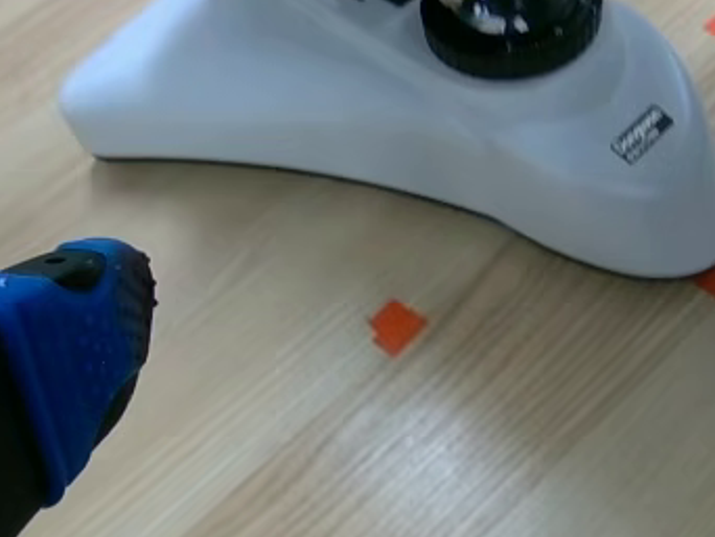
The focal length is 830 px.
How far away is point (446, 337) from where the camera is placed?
318 millimetres

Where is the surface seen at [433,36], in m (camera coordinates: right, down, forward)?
(0.028, -0.083, 0.294)

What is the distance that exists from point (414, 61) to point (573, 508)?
0.168 m

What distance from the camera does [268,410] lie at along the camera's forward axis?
318mm

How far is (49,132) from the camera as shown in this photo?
433 millimetres

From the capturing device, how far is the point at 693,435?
0.904 ft

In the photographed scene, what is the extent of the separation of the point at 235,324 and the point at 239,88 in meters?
0.098

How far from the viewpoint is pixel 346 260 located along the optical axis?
1.141 ft

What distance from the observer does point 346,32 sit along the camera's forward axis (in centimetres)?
32.4

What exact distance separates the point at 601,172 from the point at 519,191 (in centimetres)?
3.2

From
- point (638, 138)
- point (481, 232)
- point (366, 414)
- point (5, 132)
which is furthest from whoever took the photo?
point (5, 132)

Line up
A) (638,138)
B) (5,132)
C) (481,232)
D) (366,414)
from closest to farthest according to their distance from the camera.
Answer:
(638,138), (366,414), (481,232), (5,132)

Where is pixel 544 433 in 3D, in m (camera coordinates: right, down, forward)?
(0.067, 0.059, 0.288)

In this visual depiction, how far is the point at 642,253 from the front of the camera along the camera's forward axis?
290 millimetres

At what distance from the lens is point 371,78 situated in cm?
31.9

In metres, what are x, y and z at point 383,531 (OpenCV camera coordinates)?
(0.009, 0.091, 0.282)

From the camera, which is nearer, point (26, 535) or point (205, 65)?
point (26, 535)

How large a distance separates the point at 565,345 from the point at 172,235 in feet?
0.596

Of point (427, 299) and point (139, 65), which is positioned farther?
point (139, 65)

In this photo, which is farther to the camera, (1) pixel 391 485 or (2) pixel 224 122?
(2) pixel 224 122

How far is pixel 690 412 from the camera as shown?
0.280m

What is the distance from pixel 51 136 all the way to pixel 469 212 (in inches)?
8.78
